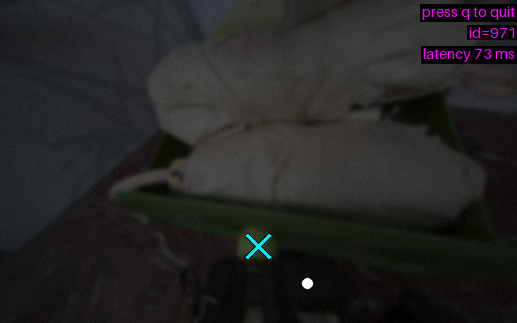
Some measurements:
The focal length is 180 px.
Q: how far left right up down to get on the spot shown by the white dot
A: right: 5.7 cm, down: 10.2 cm
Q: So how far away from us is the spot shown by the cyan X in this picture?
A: 9.0 cm
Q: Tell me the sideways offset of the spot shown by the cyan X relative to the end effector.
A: right: 0.2 cm
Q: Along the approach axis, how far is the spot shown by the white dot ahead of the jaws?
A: 5.5 cm
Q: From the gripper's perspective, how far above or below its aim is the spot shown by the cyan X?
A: up: 1.3 cm
